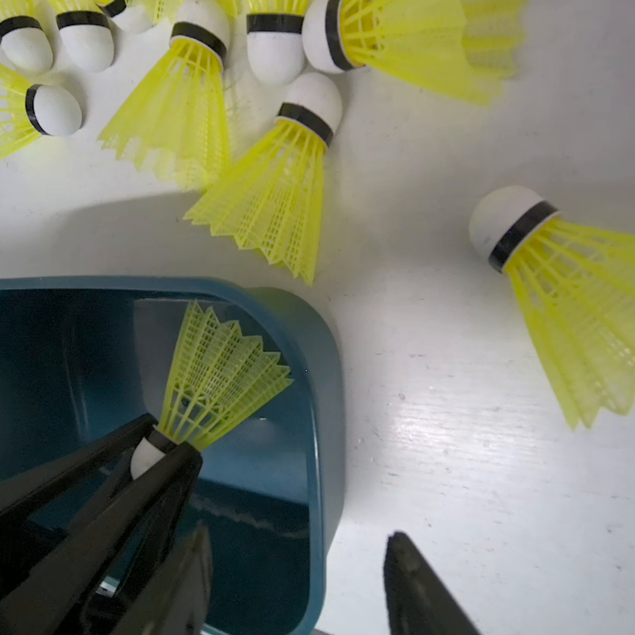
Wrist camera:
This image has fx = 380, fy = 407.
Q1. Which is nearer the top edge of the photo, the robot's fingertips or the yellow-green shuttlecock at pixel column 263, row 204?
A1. The yellow-green shuttlecock at pixel column 263, row 204

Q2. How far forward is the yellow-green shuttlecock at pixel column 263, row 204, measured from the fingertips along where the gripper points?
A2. 9.4 cm

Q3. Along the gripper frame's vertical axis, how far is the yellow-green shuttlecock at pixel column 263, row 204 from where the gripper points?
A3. Up: 6.4 cm

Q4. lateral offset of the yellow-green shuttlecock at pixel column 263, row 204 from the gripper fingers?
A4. Left: 1.0 cm

